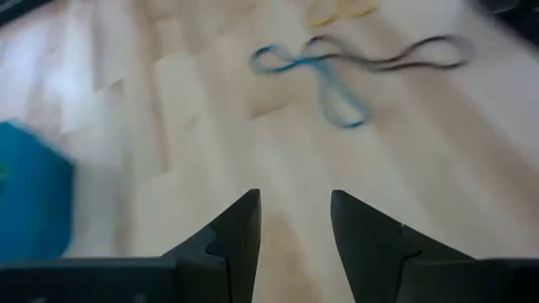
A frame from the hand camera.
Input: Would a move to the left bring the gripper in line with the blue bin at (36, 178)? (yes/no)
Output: yes
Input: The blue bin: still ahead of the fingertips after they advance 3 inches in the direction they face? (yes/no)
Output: yes
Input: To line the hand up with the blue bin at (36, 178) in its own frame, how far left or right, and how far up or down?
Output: left by 8.7 inches, down by 1.9 inches
